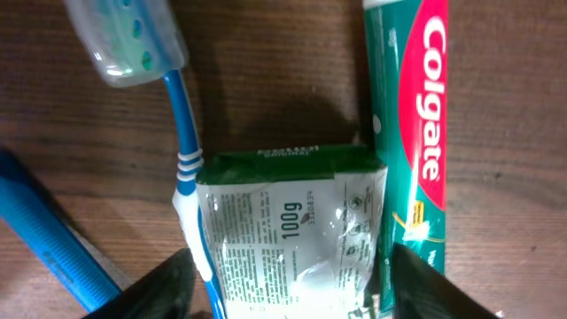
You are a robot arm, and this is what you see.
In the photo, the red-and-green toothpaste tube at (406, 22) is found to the right of the gripper.
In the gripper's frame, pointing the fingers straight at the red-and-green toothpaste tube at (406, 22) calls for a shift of 1.3 in to the right and 2.9 in up.
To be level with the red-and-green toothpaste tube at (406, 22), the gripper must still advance 0.4 in.
